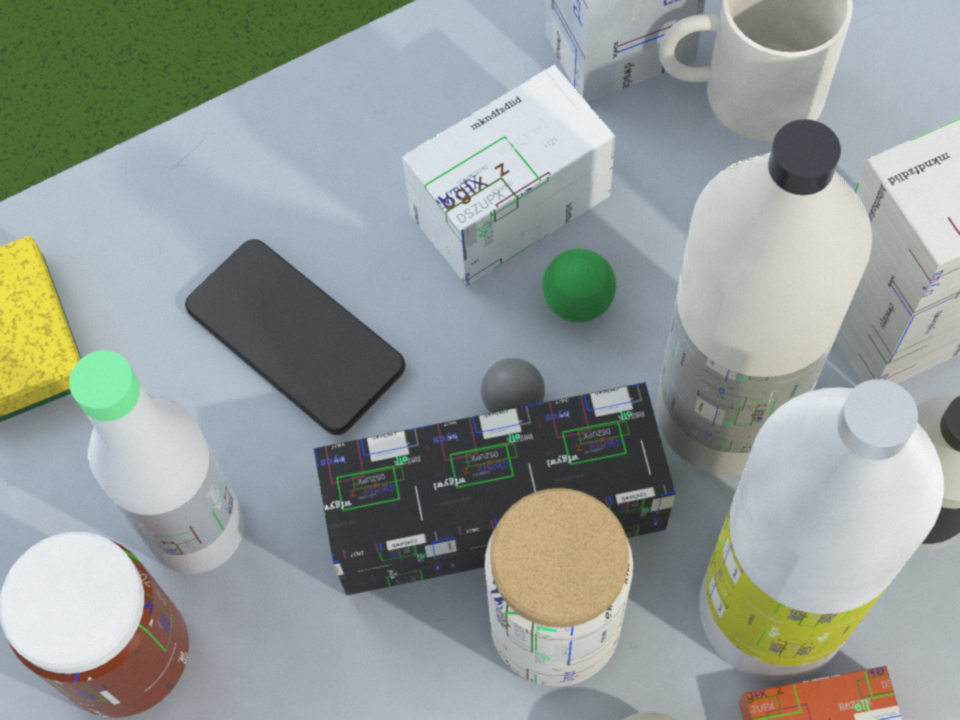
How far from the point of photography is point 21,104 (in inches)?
74.13

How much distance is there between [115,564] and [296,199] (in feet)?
1.045

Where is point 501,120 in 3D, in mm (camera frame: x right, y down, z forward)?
(13, -149, 981)

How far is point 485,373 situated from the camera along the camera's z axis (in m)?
0.967

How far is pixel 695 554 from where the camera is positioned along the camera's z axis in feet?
3.099

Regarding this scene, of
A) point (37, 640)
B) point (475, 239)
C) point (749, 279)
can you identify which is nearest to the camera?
point (749, 279)

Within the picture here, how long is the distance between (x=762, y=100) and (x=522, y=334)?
0.217 m

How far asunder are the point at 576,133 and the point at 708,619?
0.307 metres

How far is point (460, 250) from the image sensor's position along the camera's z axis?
97.8 cm

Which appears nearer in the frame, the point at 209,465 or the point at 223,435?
the point at 209,465

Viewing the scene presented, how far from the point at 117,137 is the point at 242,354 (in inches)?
37.12

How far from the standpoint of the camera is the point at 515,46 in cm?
109.4

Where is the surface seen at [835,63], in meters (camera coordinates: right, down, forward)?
(0.228, -0.190, 1.008)

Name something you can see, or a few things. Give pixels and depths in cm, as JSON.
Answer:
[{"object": "box", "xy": [477, 474], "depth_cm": 89.4}, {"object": "ball", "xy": [512, 385], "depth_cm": 95.0}]

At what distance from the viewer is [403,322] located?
1.012 meters

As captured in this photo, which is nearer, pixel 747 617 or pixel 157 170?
pixel 747 617

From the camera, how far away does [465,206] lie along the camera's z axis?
3.141ft

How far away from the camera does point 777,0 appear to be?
1.041 meters
